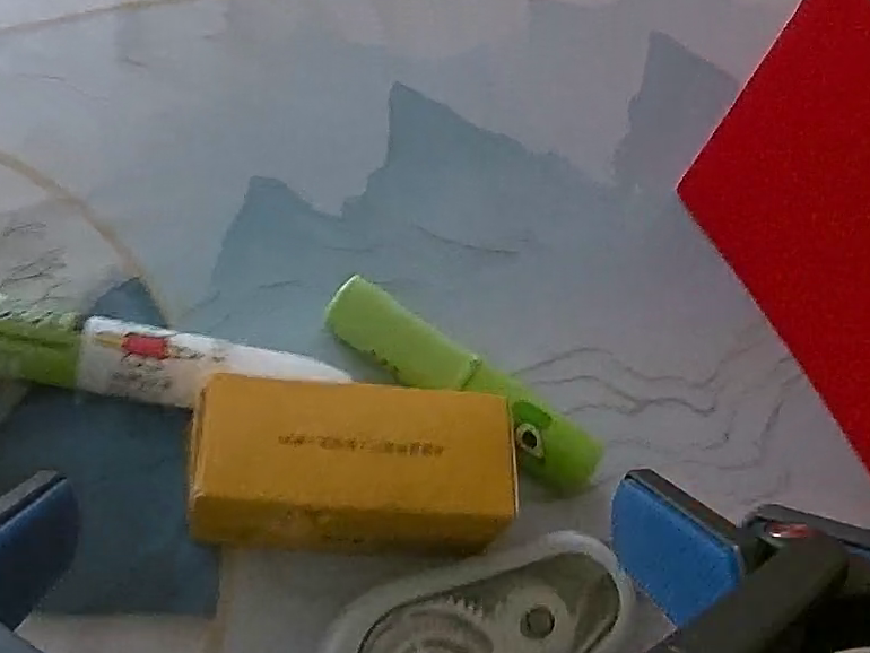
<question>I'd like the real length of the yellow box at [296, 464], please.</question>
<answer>70 mm</answer>
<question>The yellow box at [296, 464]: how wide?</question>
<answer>37 mm</answer>
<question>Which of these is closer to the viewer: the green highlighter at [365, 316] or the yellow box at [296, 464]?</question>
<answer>the yellow box</answer>
